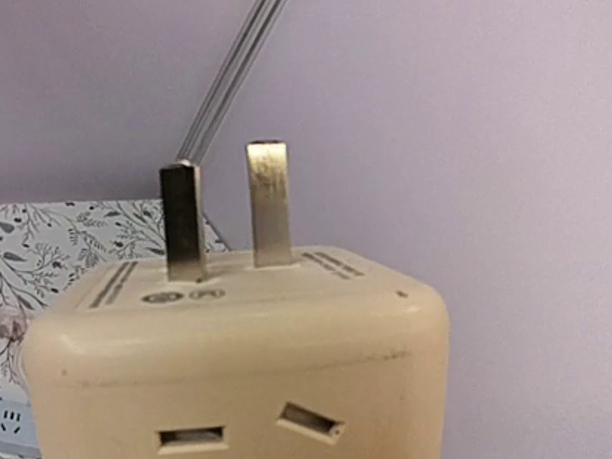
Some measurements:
point (463, 437) depth value (cm) = 58.6
point (209, 202) distance from lens (cm) = 87.2
camera-to-point (348, 236) distance (cm) = 69.2
